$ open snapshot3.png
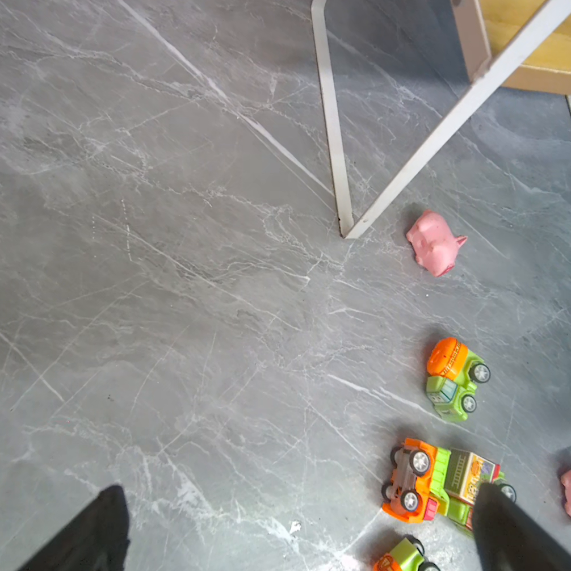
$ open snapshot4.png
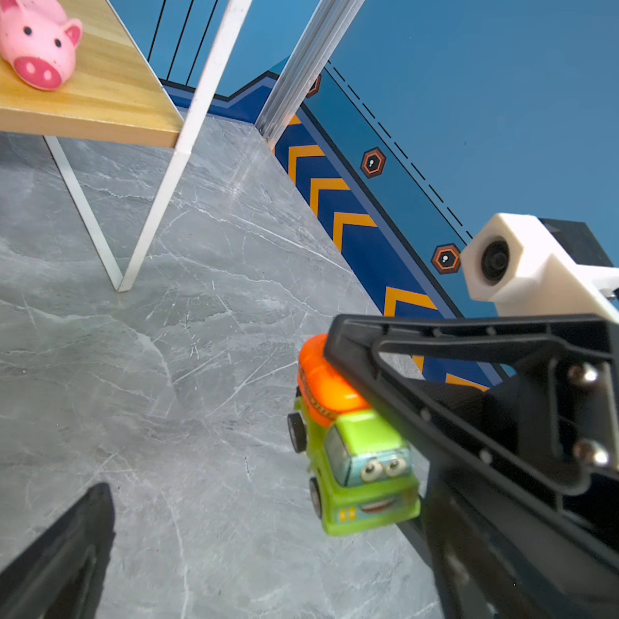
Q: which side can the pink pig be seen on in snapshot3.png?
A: Right.
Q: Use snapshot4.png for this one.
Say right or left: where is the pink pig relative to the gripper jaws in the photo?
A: Left.
